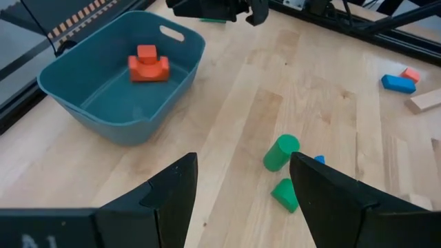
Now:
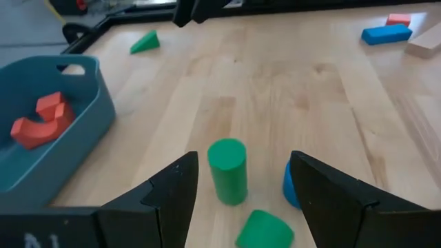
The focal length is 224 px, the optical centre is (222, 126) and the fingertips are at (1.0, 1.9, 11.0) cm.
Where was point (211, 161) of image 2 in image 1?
[279, 144]
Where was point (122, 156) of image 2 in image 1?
[199, 115]
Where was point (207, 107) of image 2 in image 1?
[261, 97]
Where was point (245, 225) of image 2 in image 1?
[278, 185]
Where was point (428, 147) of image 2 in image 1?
[390, 173]
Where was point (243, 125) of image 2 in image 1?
[285, 120]
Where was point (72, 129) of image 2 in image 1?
[179, 89]
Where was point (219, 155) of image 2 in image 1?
[283, 144]
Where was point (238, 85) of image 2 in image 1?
[286, 87]
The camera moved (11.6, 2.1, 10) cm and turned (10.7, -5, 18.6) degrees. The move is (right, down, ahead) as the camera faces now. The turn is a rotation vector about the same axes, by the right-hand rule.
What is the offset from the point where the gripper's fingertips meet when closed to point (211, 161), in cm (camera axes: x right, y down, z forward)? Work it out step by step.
Match in image 1: (279, 144)
Lens distortion: small
Corrected for the turn = (279, 144) rotated by (-10.7, 5, -18.6) degrees = (312, 164)
Parallax in x = 312 - 211 = 101 px
Pixels from centre = 312 - 222 = 90 px
Depth = (focal length * move right - pixels from centre * move ahead) / parallax = (224 * 11.6 - 90 * 10) / 101 = (2598.4 - 900) / 101 = 1698.4 / 101 = 16.8 cm
Right of the camera = (x - centre x) * depth / focal length = (211 - 222) * 16.8 / 224 = -0.8 cm
Down from the camera = (y - centre y) * depth / focal length = (161 - 126) * 16.8 / 224 = 2.6 cm
From the fingertips = (right, down, depth) - fingertips = (-0.8, 2.6, 16.8) - (1.0, 1.9, 11.0) = (-1.8, 0.7, 5.8) cm
Would the fingertips close on that exact spot? no
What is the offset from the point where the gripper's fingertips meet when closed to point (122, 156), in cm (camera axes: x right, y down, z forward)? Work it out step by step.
Match in image 1: (199, 115)
Lens distortion: small
Corrected for the turn = (199, 115) rotated by (-10.7, 5, -18.6) degrees = (223, 161)
Parallax in x = 223 - 122 = 101 px
Pixels from centre = 223 - 222 = 1 px
Depth = (focal length * move right - pixels from centre * move ahead) / parallax = (224 * 11.6 - 1 * 10) / 101 = (2598.4 - 10) / 101 = 2588.4 / 101 = 25.6 cm
Right of the camera = (x - centre x) * depth / focal length = (122 - 222) * 25.6 / 224 = -11.4 cm
Down from the camera = (y - centre y) * depth / focal length = (156 - 126) * 25.6 / 224 = 3.4 cm
From the fingertips = (right, down, depth) - fingertips = (-11.4, 3.4, 25.6) - (1.0, 1.9, 11.0) = (-12.4, 1.5, 14.6) cm
Would the fingertips close on that exact spot? no
